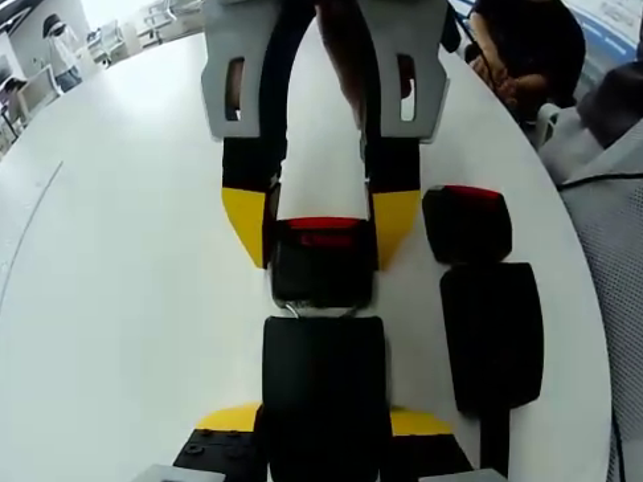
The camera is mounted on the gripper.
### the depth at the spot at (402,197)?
Roughly 11.8 cm

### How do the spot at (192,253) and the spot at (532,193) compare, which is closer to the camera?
The spot at (192,253)

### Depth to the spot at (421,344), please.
Roughly 13.1 cm

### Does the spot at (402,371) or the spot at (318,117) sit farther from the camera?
The spot at (318,117)

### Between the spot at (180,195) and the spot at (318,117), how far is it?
Roughly 13.1 cm

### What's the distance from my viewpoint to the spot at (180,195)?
Roughly 18.5 cm

